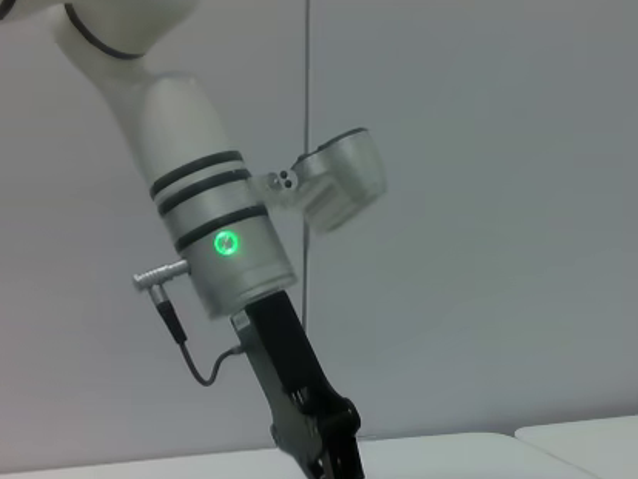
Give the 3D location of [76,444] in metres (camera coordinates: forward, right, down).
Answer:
(0.792, -0.202, 0.172)

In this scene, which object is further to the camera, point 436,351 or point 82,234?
point 436,351

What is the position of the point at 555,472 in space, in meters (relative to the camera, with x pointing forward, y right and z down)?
(0.777, 0.201, 0.198)

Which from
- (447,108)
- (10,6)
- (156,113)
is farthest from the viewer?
(447,108)

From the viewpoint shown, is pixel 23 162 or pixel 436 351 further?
pixel 436 351

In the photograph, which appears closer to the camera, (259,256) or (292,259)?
(259,256)

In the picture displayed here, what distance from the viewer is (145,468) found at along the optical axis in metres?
0.782

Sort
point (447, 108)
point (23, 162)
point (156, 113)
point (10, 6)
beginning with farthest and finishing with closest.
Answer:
point (447, 108)
point (23, 162)
point (156, 113)
point (10, 6)

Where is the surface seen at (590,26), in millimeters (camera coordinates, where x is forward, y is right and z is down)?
(934, 272, -212)

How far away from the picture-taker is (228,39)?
2.675ft

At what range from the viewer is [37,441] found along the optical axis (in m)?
0.780

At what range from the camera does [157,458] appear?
814 mm

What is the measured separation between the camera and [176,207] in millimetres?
568

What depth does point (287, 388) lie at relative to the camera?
0.573m

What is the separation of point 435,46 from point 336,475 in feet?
1.468

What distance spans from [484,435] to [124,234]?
391mm

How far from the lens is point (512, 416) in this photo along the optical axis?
0.944m

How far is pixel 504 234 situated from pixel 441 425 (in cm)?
20.1

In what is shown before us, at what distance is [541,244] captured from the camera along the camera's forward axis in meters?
0.939

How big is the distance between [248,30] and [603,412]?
54.3cm

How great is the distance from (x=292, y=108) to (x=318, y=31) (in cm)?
7.2

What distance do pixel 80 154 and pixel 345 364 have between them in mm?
300

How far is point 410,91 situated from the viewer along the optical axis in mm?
876
